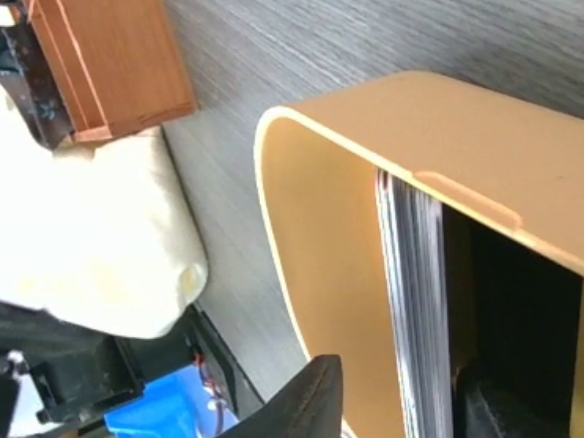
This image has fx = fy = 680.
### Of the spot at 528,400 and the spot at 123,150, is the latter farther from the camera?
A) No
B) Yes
B)

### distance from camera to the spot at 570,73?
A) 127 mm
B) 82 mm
A)

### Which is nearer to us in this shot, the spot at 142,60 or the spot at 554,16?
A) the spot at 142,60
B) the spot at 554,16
B)

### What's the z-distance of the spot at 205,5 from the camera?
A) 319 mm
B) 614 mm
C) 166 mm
A)

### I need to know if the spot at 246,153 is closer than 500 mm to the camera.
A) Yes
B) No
A)

